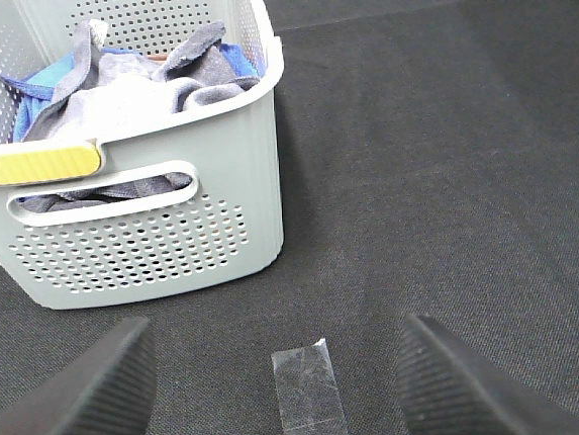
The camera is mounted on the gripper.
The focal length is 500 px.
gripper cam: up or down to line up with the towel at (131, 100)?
up
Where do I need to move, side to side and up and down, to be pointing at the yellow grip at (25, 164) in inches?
5.4 to the left and 0.1 up
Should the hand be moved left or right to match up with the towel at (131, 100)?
left
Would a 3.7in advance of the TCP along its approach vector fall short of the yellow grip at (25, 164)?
Yes.
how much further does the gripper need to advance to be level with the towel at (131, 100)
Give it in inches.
13.2
